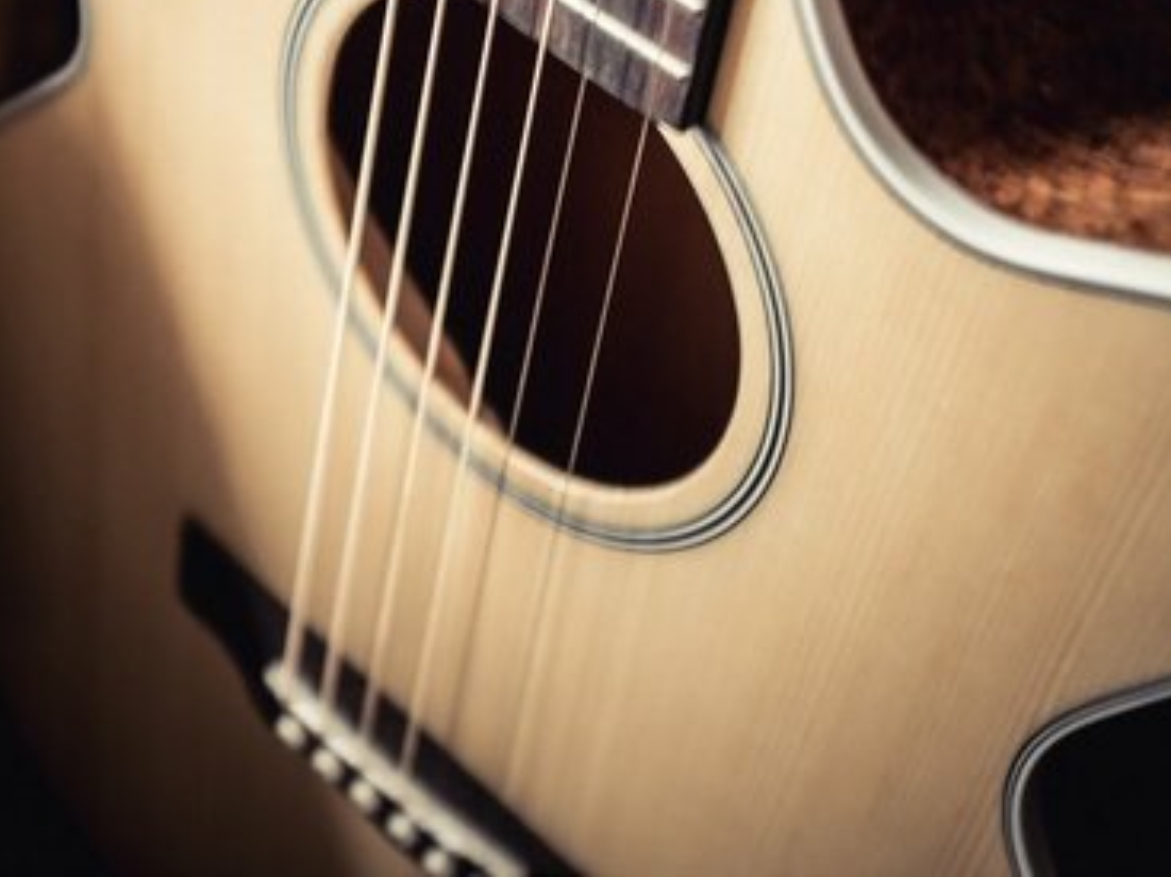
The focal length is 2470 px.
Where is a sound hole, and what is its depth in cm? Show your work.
Pixel: (655, 269)
Edge pixels: (368, 7), (700, 460)
Apparent span = √((700 - 368)² + (460 - 7)²) = 562 px
True span ≈ 11.1 cm
Distance = focal length × true span / apparent span = 2470 × 11.1 / 562 = 48.8 cm
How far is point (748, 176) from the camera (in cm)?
38.0
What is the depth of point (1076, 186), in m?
0.37
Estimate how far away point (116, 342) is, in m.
0.51
